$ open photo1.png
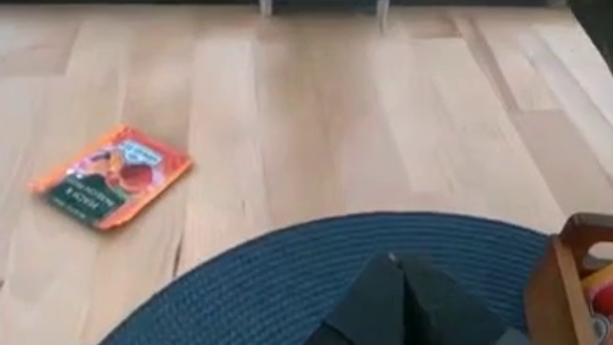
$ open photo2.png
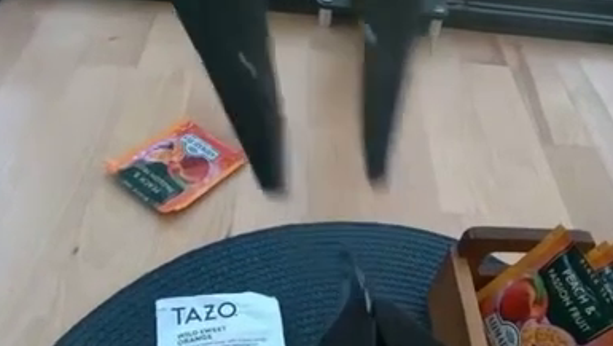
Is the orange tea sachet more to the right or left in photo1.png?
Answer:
left
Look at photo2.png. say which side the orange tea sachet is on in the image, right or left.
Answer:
left
